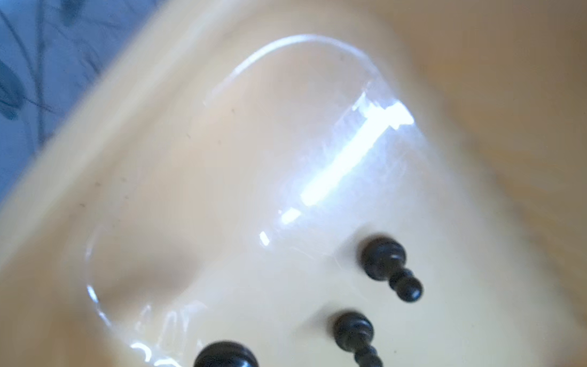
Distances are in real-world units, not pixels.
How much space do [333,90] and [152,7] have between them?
0.058m

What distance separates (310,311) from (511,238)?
7.8 centimetres

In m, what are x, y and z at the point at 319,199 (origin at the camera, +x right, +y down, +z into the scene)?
(0.008, 0.006, 0.129)

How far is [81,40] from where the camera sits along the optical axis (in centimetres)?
9.9

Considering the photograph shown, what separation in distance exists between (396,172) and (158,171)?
80 millimetres

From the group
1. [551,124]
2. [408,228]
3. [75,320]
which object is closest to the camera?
[551,124]

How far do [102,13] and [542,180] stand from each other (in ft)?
0.427

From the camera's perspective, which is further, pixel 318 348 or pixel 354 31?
pixel 318 348

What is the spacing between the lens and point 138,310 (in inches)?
5.04

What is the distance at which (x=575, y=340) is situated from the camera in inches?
6.99

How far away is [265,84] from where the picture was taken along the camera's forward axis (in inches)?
4.41

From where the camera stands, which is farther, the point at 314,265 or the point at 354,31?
the point at 314,265

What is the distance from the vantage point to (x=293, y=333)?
0.148 m

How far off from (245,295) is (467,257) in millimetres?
86

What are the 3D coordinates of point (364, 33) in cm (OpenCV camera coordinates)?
(1.9, -4.0, 11.3)

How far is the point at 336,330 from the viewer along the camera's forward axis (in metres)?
0.148

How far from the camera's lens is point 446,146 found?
13.1cm

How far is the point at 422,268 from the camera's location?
149 mm

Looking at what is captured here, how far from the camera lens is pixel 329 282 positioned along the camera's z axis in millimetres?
143

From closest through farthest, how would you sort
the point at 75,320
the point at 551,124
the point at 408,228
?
the point at 551,124, the point at 75,320, the point at 408,228

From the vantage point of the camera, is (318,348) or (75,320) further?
(318,348)

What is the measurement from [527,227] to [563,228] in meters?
0.019

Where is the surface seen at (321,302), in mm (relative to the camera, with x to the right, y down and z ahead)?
(10, 45, 145)
